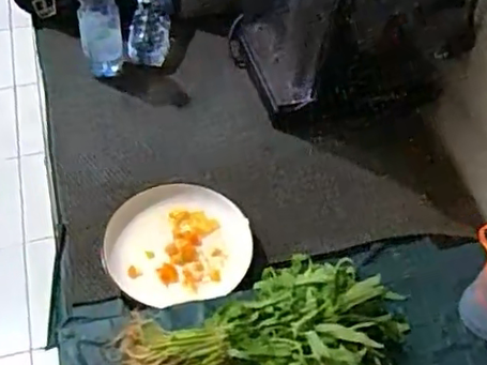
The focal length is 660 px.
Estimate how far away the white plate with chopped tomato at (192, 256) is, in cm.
89.0
